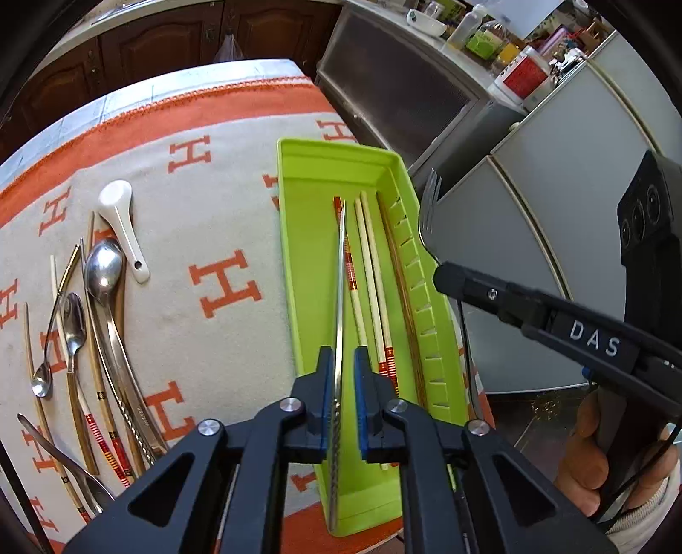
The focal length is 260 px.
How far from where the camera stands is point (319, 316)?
0.198m

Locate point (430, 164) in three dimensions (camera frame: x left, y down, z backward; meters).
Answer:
(-0.216, -0.297, -0.549)

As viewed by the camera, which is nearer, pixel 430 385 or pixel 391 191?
pixel 430 385

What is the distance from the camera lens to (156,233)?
17.6 cm

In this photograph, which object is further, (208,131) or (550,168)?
(550,168)

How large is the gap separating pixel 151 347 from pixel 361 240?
0.193m

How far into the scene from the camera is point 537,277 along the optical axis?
425mm

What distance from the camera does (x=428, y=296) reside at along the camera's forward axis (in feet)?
0.659

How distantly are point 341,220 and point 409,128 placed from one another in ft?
1.617

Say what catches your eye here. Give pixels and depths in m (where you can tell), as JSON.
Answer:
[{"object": "large steel spoon", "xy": [105, 273]}, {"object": "white ceramic spoon", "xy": [122, 226], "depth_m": 0.155}, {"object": "lime-green plastic tray", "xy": [299, 264], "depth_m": 0.205}, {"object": "smaller spoon", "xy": [73, 320]}]

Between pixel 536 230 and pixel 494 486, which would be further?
pixel 536 230

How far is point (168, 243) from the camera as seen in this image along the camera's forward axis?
17.7 cm

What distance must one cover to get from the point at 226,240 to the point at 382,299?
137 mm

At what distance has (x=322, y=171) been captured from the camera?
229 mm

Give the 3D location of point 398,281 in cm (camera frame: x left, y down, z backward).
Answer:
(-5.2, -0.6, -22.9)

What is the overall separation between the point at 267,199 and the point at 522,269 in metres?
0.508

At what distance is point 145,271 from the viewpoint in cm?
16.2

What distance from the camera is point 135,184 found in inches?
7.04
